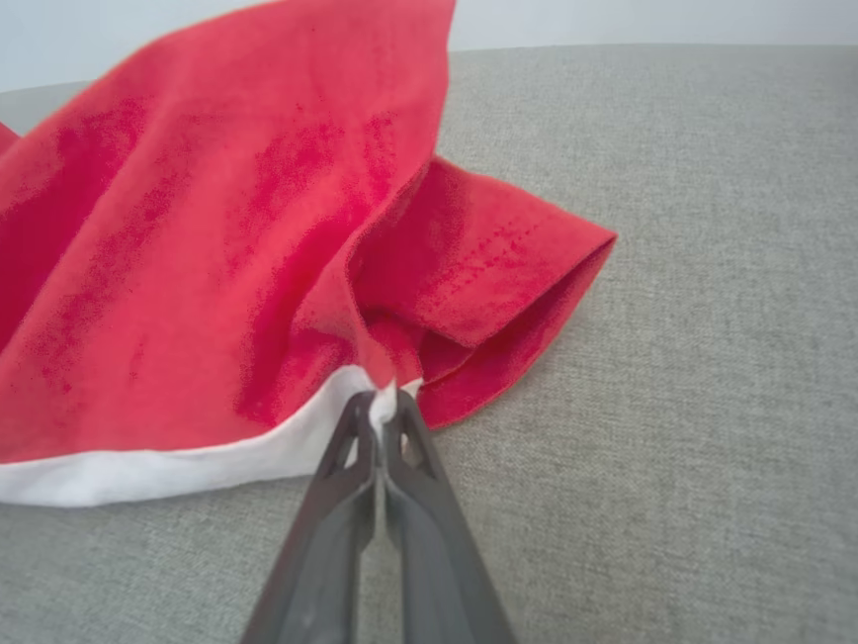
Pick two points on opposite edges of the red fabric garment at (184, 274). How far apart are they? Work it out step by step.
Physical size ~ 10.7 cm
Endpoints: (165, 36), (202, 488)
Size in the image = sqrt((202 - 165)**2 + (488 - 36)**2) = 454 px
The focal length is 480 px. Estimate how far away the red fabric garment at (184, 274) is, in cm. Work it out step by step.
Distance from the camera = focal length * physical size / size in the image = 480 * 10.7 / 454 = 11.3 cm
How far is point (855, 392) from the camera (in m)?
0.119
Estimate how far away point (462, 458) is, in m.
0.126
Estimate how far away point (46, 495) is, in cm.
13.3
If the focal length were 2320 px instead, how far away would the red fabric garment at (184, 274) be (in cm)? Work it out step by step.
Distance from the camera = focal length * physical size / size in the image = 2320 * 10.7 / 454 = 54.7 cm
